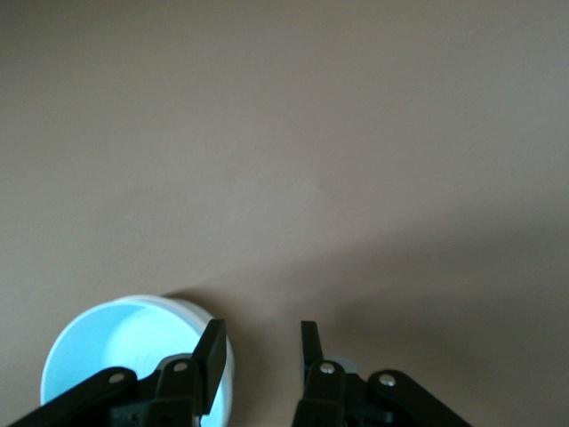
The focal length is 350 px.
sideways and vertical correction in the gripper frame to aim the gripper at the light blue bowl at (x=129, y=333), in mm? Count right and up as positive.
[-101, -34]
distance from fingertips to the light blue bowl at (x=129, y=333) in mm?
131
